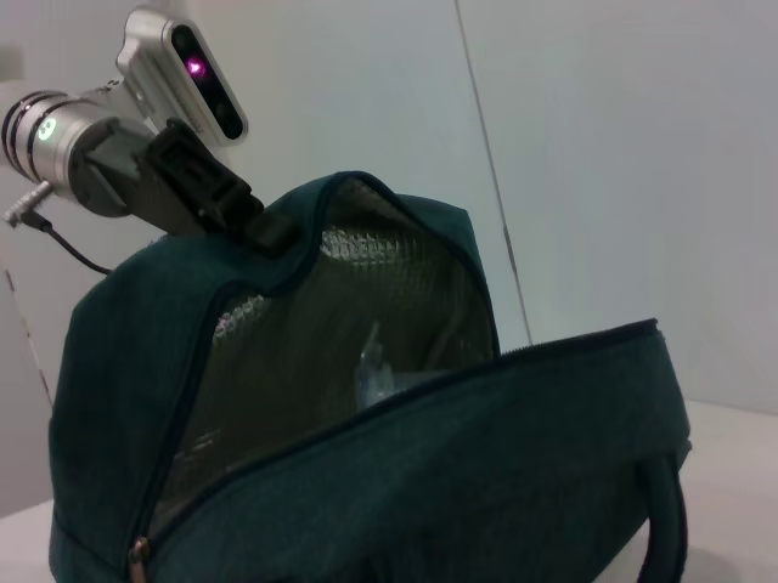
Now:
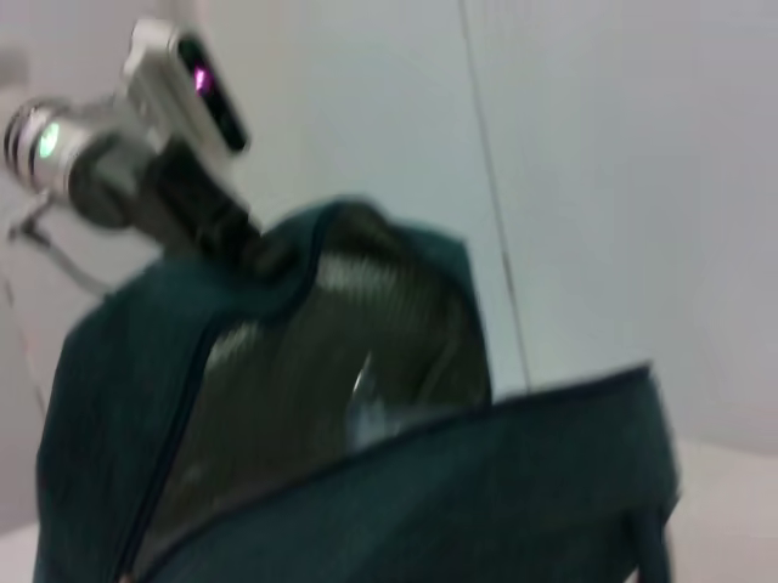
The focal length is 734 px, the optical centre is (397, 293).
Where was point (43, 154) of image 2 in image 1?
[41, 145]
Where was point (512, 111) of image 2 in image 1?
[507, 90]
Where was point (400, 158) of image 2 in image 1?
[396, 139]
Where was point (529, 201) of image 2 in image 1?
[526, 180]
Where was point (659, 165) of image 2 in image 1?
[654, 143]
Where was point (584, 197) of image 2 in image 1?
[580, 176]
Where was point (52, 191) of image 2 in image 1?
[52, 180]
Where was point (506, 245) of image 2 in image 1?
[504, 225]
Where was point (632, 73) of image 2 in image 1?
[626, 51]
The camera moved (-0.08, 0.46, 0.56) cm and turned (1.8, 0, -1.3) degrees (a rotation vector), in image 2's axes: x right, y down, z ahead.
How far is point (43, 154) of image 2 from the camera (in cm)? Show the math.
Same point in image 1: (41, 145)
Lens distortion: small
With the camera's turn undone = (41, 145) rotated by (-1.8, 0, 1.3) degrees = (46, 161)
Shift in y = 161 - 154 = 7 px, too small to triangulate
Depth ≈ 40.8 cm
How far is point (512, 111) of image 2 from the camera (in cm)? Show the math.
Same point in image 1: (507, 90)
Lens distortion: small
With the camera's turn undone = (507, 90) rotated by (-1.8, 0, 1.3) degrees = (510, 117)
Shift in y = 117 - 111 = 6 px, too small to triangulate
Depth ≈ 64.3 cm
